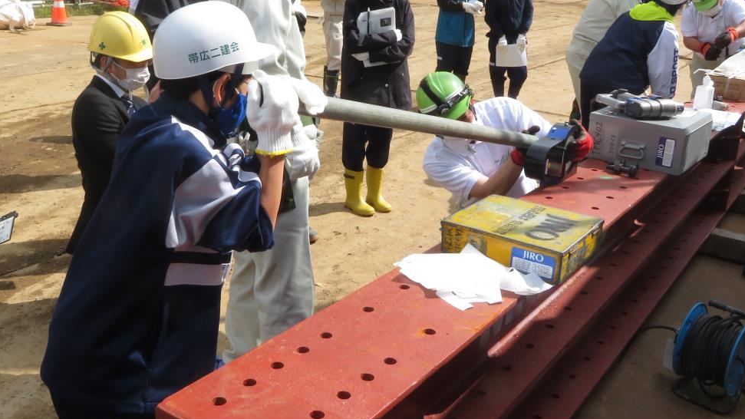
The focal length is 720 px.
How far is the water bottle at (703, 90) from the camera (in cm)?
471.5
